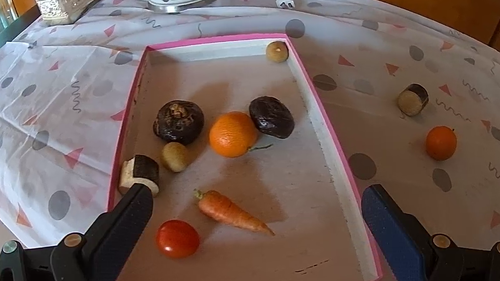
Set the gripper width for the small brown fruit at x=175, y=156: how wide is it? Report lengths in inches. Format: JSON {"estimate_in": 0.9}
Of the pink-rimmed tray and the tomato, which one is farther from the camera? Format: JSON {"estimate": "pink-rimmed tray"}
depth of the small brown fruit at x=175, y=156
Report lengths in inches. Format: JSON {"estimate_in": 8.0}
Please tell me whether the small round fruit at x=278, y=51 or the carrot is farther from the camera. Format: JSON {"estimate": "small round fruit"}
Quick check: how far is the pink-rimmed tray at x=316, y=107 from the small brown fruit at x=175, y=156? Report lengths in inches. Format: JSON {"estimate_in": 5.5}
